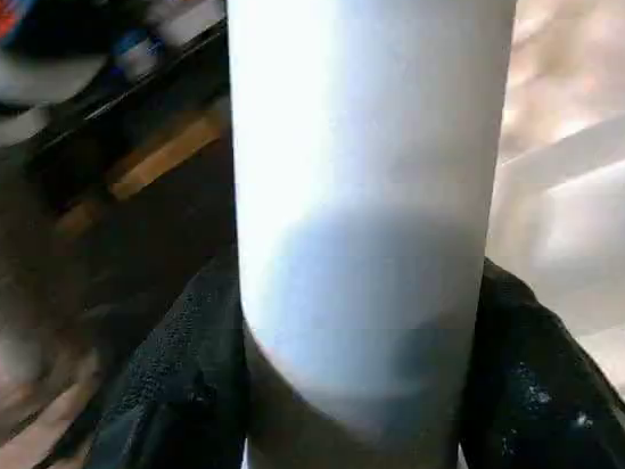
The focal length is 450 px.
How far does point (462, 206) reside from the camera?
0.06 meters

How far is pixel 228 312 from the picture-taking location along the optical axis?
76mm

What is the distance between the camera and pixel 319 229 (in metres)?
0.06

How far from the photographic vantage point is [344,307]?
66 millimetres

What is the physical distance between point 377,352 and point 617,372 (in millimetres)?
188

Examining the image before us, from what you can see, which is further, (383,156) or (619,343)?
(619,343)

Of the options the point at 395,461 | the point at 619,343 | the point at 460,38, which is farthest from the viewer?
the point at 619,343

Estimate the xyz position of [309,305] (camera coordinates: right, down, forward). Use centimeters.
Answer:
(0.0, 1.1, 6.7)

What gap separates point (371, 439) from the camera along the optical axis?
0.07 m

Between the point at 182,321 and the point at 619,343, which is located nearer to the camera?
the point at 182,321

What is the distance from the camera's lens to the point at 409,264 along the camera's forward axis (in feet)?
0.21

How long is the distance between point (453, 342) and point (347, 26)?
1.97 inches

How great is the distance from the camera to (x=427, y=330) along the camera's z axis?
6.9cm

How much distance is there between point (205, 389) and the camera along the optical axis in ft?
0.21

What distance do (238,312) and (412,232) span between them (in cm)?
3.3

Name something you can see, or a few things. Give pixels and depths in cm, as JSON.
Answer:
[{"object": "leg", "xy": [361, 174], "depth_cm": 5.9}]

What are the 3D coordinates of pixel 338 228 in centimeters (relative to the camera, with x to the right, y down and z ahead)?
(0.4, -0.1, 6.2)
